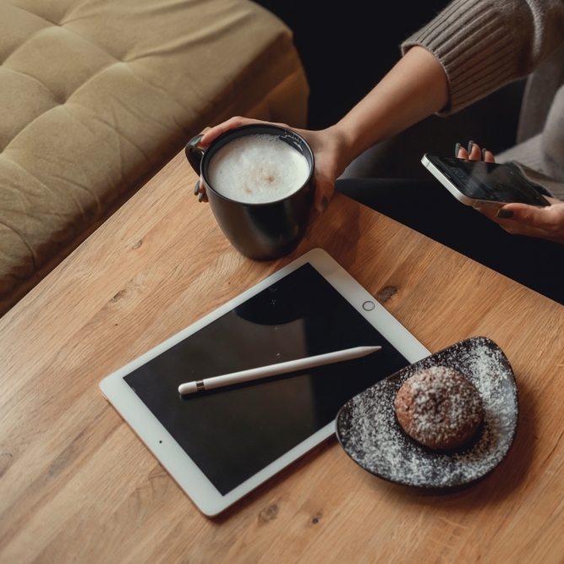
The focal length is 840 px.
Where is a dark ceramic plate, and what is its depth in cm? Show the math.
Pixel: (414, 458)
Opposite edges: (350, 455), (516, 389)
Size in pixels = sqrt((516 - 350)**2 + (455 - 389)**2) = 179 px
Physical size ~ 14.2 cm
Depth = focal length * physical size / size in pixels = 840 * 14.2 / 179 = 66.6 cm
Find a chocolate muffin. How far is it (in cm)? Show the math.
Pixel: (439, 407)
Opposite edges: (398, 391), (479, 425)
Size in pixels = sqrt((479 - 398)**2 + (425 - 391)**2) = 88 px
Physical size ~ 6.8 cm
Depth = focal length * physical size / size in pixels = 840 * 6.8 / 88 = 64.9 cm
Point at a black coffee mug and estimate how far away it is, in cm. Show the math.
Pixel: (265, 216)
Opposite edges: (222, 134), (287, 254)
Size in pixels = sqrt((287 - 222)**2 + (254 - 134)**2) = 136 px
Physical size ~ 11.5 cm
Depth = focal length * physical size / size in pixels = 840 * 11.5 / 136 = 71.0 cm
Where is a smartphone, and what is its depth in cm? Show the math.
Pixel: (483, 183)
Opposite edges: (420, 161), (545, 199)
Size in pixels = sqrt((545 - 420)**2 + (199 - 161)**2) = 131 px
Physical size ~ 12.4 cm
Depth = focal length * physical size / size in pixels = 840 * 12.4 / 131 = 79.5 cm
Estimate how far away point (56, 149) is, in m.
1.024
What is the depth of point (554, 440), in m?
0.686
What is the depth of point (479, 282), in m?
0.762
